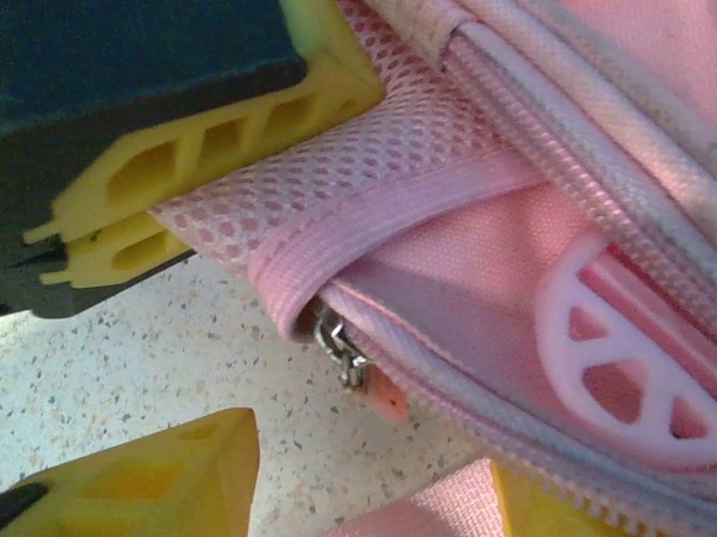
Question: Turning the photo upside down by spinning it 180 degrees, on which side would the pink plastic buckle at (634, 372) appear, right or left? Return JSON.
Answer: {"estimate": "left"}

Question: A hand sweeping in sideways from the right side of the frame would come level with which one first, the pink plastic buckle or the metal zip slider? Return JSON.
Answer: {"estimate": "the pink plastic buckle"}

